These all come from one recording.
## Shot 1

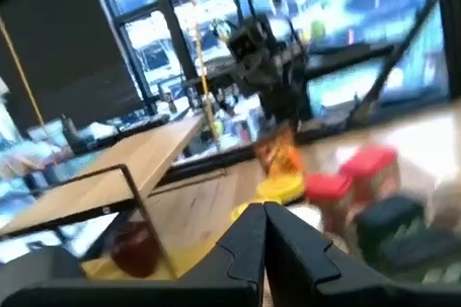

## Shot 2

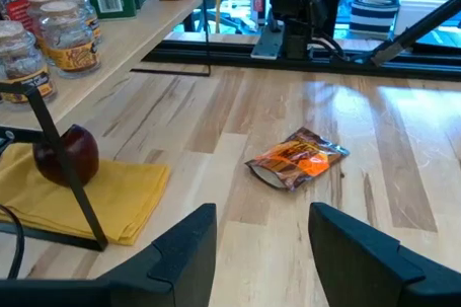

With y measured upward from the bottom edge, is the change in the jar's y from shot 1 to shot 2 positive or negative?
positive
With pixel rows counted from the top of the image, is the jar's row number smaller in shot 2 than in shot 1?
yes
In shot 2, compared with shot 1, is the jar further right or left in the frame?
left
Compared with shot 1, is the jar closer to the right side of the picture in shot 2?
no
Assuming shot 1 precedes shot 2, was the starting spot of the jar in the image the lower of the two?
yes
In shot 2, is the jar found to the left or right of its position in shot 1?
left
